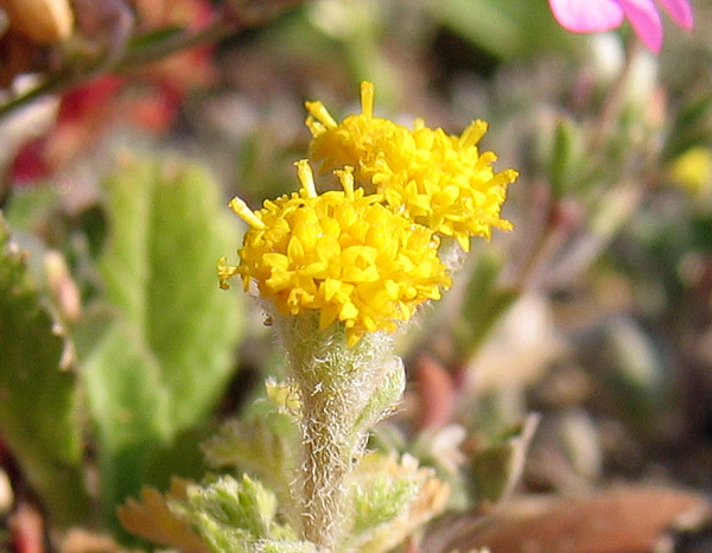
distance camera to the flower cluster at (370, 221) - 6cm.
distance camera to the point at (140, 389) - 8cm.
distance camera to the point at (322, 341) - 6cm.
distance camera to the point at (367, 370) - 6cm.
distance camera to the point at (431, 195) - 6cm.
